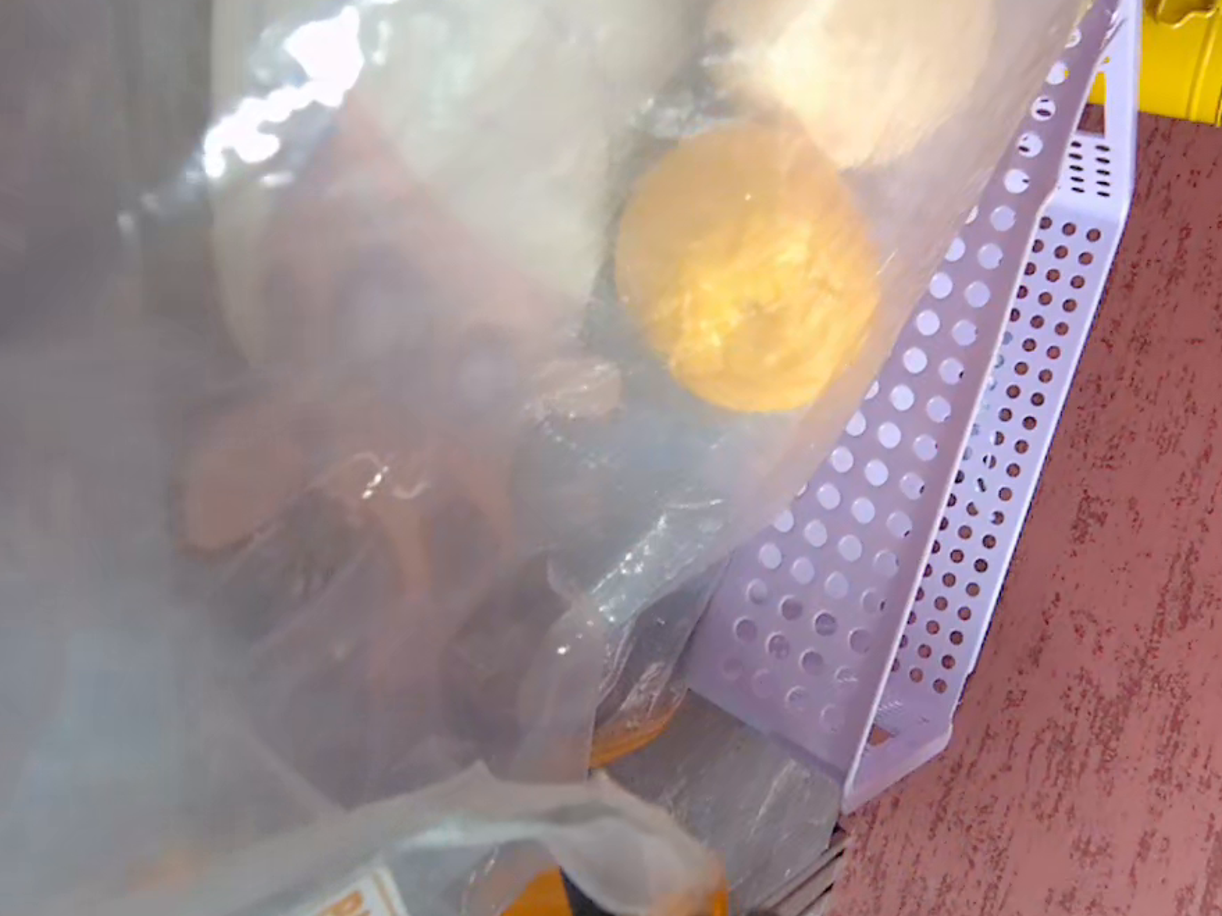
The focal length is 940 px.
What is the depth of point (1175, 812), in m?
0.74
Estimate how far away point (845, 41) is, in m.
0.22
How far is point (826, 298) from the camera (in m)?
0.24
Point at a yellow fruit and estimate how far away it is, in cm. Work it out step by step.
Pixel: (741, 238)
Endpoints: (653, 346), (849, 191)
Span in the image = √((849 - 653)² + (346 - 191)²) = 250 px
True span ≈ 6.2 cm
Distance = focal length × true span / span in the image = 940 × 6.2 / 250 = 23.3 cm
